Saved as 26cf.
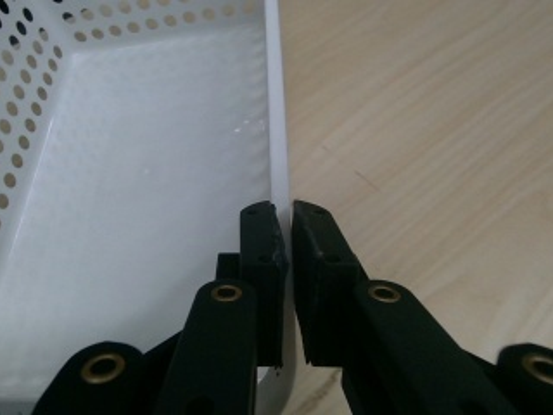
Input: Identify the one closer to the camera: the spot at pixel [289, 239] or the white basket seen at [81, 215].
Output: the spot at pixel [289, 239]
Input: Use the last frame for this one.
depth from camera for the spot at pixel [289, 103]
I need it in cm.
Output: 25.3 centimeters
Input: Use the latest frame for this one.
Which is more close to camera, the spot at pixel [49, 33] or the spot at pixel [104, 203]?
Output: the spot at pixel [104, 203]
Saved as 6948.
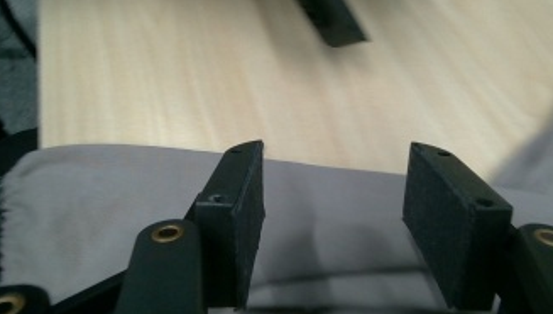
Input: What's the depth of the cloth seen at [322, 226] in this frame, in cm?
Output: 15.9 centimeters
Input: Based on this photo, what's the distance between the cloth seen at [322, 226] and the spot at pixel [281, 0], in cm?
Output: 13.8 centimeters
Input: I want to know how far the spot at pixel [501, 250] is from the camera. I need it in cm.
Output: 6.9 centimeters
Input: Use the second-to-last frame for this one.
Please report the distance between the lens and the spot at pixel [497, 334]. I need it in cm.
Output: 18.3 centimeters
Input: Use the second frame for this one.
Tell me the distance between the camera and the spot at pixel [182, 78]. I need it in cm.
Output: 19.8 centimeters
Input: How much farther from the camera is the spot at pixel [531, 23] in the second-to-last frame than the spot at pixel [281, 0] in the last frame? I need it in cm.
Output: 7.4 centimeters
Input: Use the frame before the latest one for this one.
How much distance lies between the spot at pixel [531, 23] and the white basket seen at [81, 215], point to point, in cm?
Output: 34.5 centimeters
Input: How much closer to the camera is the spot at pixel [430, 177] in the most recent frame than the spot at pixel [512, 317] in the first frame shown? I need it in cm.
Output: 10.0 centimeters
